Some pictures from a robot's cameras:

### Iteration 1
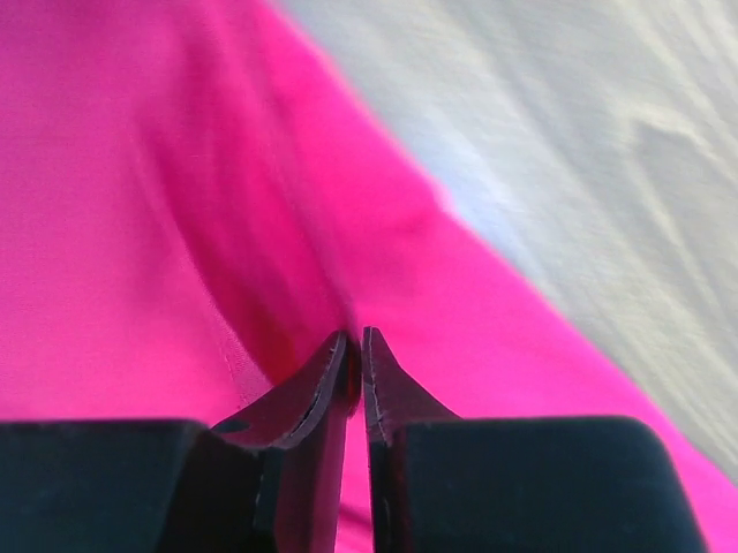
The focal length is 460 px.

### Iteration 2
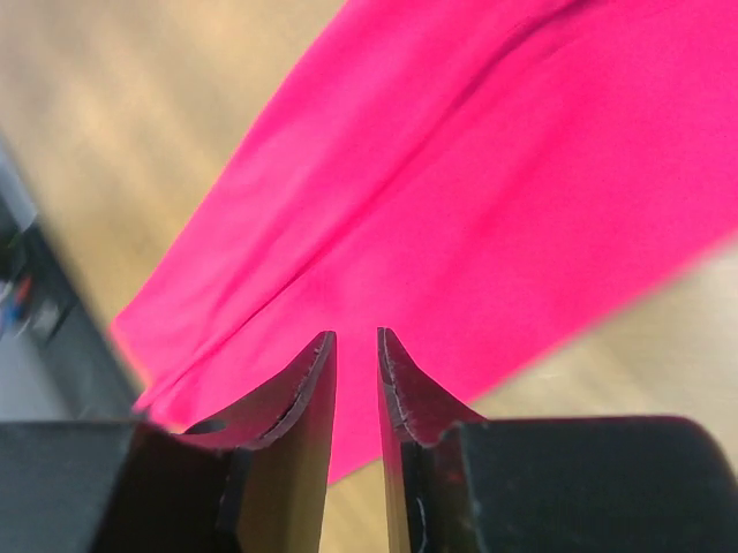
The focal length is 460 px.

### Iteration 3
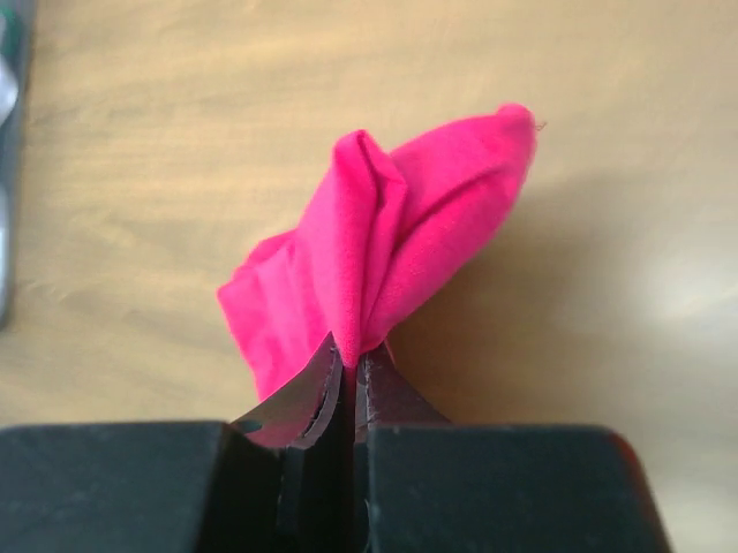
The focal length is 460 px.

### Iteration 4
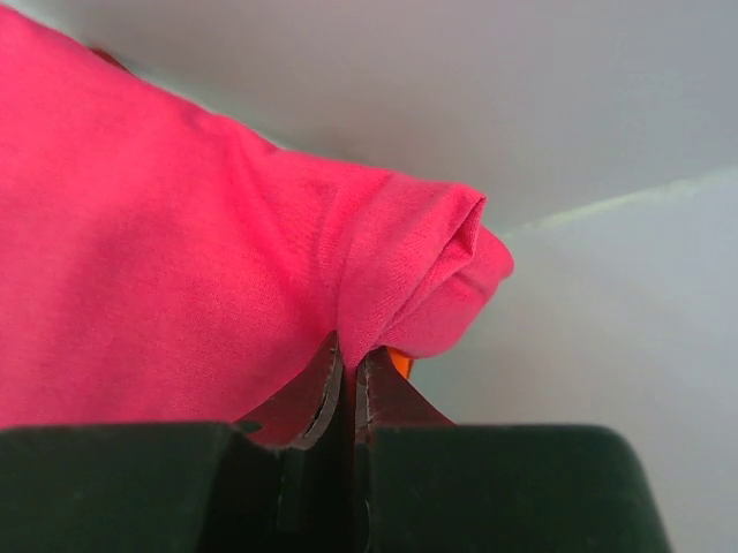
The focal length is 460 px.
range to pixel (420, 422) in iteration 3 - 7.7 centimeters
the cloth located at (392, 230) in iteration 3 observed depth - 12.6 centimeters
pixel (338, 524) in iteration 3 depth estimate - 8.5 centimeters
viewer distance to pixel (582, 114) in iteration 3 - 21.7 centimeters
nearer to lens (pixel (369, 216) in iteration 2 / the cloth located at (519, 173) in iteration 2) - The cloth located at (519, 173) in iteration 2
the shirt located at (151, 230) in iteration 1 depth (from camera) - 14.6 centimeters
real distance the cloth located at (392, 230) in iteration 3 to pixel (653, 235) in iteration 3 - 14.4 centimeters
